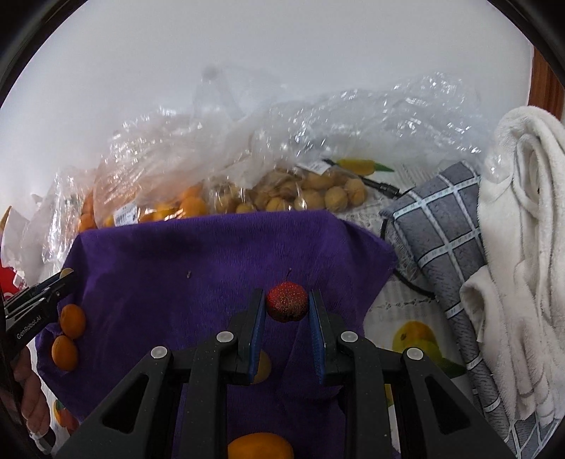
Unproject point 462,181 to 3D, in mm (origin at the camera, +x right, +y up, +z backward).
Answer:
(160, 54, -145)

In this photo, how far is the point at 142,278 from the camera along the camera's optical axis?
0.181 m

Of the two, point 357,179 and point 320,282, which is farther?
point 357,179

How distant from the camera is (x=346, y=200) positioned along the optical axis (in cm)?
19.7

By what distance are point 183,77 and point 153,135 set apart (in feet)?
0.240

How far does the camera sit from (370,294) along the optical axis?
0.504 ft

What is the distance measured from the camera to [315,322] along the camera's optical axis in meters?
0.091

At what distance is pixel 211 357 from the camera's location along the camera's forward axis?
64 mm

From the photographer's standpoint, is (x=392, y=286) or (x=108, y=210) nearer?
(x=392, y=286)

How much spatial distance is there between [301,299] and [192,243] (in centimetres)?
11.8

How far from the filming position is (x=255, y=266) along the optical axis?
175 mm

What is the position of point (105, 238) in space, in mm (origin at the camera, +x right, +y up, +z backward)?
(-211, 2, -189)

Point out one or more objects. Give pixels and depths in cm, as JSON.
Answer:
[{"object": "white fruit-printed plastic cover", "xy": [406, 311], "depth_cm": 14.4}, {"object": "small speckled red fruit", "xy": [287, 302], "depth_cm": 10.9}]

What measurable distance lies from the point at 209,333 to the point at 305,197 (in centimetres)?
14.2

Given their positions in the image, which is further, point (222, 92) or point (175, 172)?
point (175, 172)

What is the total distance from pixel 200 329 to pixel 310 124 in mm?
170

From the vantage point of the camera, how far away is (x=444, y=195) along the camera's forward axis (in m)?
0.146

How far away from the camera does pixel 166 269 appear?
185 millimetres
